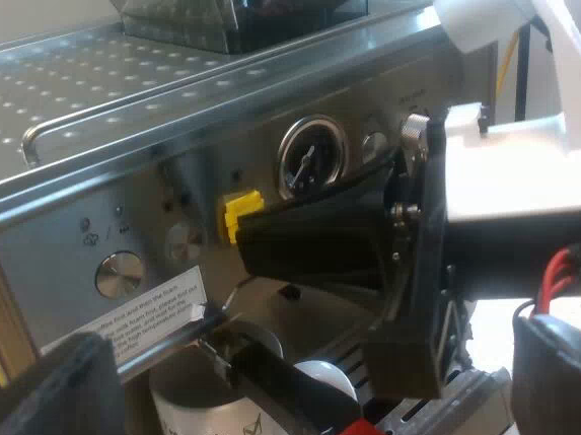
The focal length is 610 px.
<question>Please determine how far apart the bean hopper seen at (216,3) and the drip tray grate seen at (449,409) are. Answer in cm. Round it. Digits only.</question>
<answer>31</answer>
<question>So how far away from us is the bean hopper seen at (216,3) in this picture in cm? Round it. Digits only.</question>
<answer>33</answer>
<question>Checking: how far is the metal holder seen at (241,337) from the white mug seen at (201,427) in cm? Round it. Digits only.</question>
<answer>7</answer>
